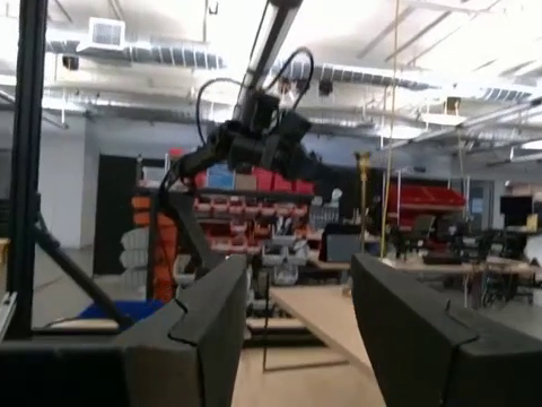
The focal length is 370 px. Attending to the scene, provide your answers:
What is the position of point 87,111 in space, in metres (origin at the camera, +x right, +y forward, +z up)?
(-2.454, 4.794, 1.228)

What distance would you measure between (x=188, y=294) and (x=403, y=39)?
3974mm

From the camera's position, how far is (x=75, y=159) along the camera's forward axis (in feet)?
15.542

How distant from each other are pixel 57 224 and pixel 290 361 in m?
4.874

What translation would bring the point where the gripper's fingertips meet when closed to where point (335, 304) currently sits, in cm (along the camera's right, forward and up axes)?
(9.0, 44.5, -13.4)

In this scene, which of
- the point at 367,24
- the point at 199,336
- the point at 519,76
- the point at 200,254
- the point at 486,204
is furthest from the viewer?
the point at 486,204

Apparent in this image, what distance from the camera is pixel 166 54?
3552 millimetres

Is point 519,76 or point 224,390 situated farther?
point 519,76

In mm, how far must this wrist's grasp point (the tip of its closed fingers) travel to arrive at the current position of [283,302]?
473

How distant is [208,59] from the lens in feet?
11.790

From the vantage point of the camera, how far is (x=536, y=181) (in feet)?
16.012

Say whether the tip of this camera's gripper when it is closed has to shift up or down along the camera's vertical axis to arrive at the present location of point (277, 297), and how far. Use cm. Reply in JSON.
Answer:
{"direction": "down", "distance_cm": 13.4}

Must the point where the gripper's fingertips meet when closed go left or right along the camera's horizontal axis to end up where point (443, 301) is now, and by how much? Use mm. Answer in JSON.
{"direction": "right", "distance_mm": 27}

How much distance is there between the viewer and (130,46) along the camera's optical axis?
3.444 m

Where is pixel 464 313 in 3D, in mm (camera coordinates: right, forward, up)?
(36, 69, -21)

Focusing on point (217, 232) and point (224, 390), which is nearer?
point (224, 390)

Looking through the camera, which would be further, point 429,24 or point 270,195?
point 429,24

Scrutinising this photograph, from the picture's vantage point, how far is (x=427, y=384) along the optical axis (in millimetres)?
66

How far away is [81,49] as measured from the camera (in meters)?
3.450

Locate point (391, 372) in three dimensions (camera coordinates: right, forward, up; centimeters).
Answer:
(2.6, 8.0, -3.7)

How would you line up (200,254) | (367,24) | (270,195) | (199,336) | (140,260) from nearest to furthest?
(199,336) < (200,254) < (270,195) < (140,260) < (367,24)

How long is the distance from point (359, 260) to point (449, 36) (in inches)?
158.50

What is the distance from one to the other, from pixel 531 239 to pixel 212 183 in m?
3.848

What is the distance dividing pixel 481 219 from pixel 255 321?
4.820 metres

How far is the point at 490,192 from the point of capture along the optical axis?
15.879ft

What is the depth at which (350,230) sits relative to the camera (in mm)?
2372

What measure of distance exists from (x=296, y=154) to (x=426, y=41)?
3553mm
